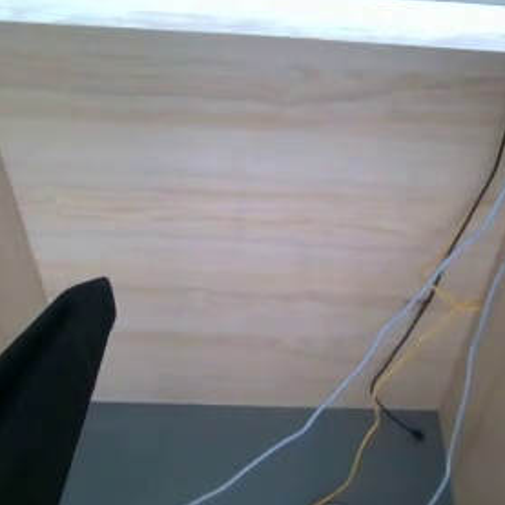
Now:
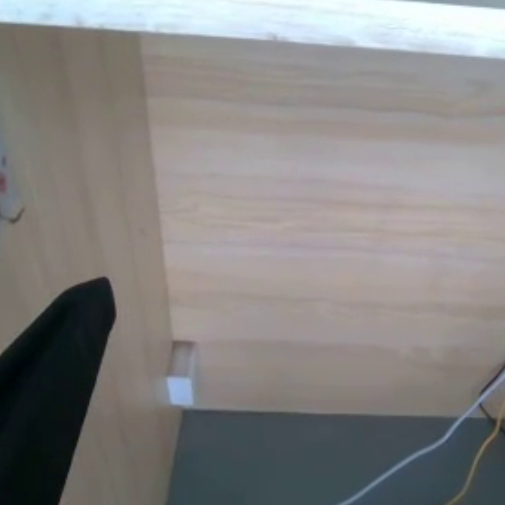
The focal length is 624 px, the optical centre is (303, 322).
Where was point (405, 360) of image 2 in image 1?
[293, 350]
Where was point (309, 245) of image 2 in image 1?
[170, 233]
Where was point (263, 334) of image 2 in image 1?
[145, 323]
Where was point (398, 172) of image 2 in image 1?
[241, 159]
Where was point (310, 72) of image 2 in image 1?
[133, 60]
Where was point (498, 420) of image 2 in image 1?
[397, 412]
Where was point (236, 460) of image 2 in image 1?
[129, 448]
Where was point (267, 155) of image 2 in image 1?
[108, 143]
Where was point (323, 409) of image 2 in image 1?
[222, 399]
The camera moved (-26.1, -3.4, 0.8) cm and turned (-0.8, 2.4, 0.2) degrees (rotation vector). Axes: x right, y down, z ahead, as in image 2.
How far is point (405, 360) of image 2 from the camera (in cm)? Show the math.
Match in image 1: (293, 350)
Lens distortion: small
With the camera's turn undone = (293, 350) rotated by (0.8, -2.4, -0.2) degrees = (267, 341)
Shift in x = 267 − 405 = -138 px
Pixels from centre = 267 − 303 = -36 px
Depth = (focal length × move right − pixels from centre × move ahead) / shift = (624 × (-26.1) − (-36) × 0.8) / (-138) = (-16286.4 − (-28.8)) / (-138) = -16257.6 / (-138) = 117.8 cm
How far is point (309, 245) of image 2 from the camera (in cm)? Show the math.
Match in image 1: (170, 233)
Lens distortion: small
With the camera's turn undone = (170, 233) rotated by (0.8, -2.4, -0.2) degrees = (142, 224)
Shift in x = 142 − 309 = -167 px
Pixels from centre = 142 − 303 = -161 px
Depth = (focal length × move right − pixels from centre × move ahead) / shift = (624 × (-26.1) − (-161) × 0.8) / (-167) = (-16286.4 − (-128.8)) / (-167) = -16157.6 / (-167) = 96.8 cm
